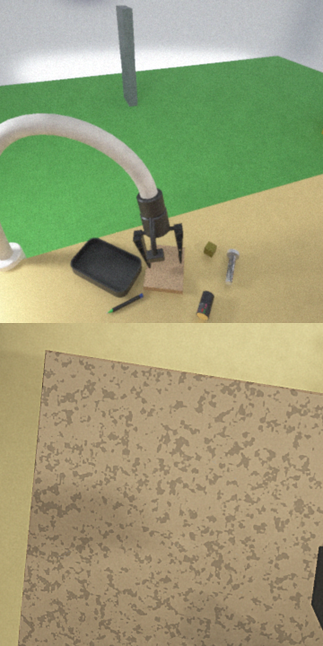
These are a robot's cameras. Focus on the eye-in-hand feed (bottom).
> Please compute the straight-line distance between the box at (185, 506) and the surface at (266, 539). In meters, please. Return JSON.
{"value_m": 0.03}
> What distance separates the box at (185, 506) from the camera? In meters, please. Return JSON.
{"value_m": 0.13}
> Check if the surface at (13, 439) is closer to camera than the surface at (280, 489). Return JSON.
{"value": false}
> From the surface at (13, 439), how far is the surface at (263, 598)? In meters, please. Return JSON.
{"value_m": 0.12}
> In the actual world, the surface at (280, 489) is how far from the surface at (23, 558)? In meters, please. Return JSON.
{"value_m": 0.11}
